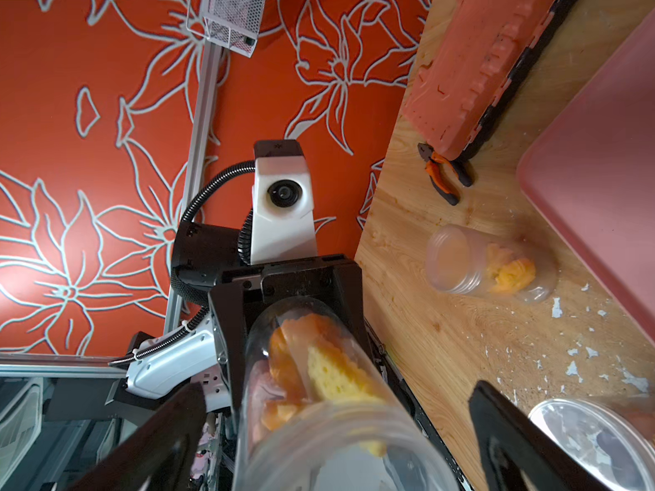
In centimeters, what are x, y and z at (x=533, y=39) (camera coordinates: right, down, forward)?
(24.8, -23.0, 31.8)

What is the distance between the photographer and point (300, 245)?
20.2 cm

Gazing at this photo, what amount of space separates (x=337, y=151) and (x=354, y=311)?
1.931ft

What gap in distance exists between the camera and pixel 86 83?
0.536m

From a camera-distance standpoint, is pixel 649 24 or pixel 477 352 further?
pixel 477 352

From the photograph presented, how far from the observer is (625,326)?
0.757 ft

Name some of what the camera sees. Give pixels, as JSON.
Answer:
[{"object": "jar", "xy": [319, 409]}]

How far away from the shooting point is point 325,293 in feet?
0.643

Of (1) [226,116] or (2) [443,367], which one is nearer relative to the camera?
(2) [443,367]

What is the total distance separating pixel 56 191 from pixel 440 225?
2.451ft

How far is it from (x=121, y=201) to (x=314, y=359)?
67.2 centimetres

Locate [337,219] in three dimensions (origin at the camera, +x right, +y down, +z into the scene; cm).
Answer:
(2.9, -6.6, 75.7)

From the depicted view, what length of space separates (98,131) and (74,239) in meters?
0.222

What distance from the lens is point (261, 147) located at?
17.2 centimetres

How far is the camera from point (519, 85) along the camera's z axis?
1.178 ft

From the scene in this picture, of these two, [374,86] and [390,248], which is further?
[374,86]

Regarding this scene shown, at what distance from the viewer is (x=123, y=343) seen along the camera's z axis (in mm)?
716

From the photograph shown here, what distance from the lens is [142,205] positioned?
626 mm
